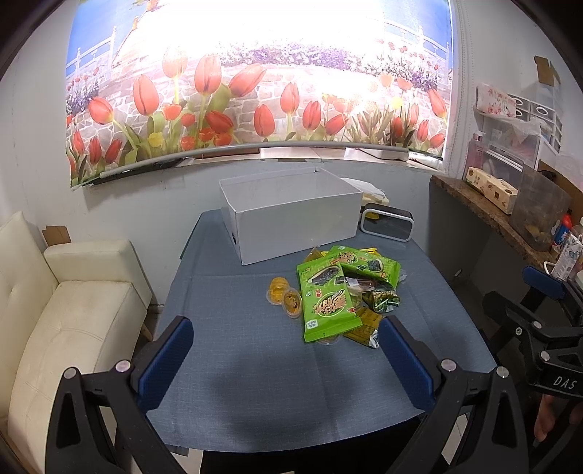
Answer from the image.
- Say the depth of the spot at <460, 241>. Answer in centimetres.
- 95.3 cm.
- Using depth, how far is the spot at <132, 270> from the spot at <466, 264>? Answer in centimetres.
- Somewhere around 178.8 cm.
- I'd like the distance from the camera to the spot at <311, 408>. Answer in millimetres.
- About 229 mm from the camera.
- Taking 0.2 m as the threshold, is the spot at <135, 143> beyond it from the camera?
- yes
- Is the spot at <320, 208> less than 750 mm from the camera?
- yes
